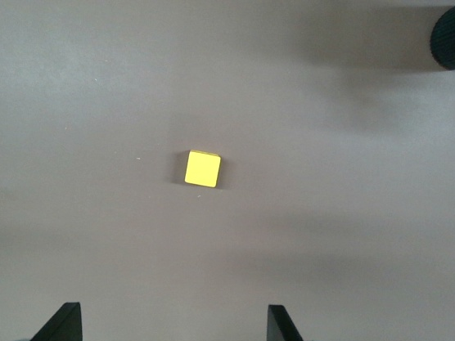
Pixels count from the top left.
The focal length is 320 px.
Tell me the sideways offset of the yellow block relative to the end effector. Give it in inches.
Right by 0.8 in
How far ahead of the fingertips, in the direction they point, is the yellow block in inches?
13.6 in
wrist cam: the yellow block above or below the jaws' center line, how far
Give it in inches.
Up by 2.9 in
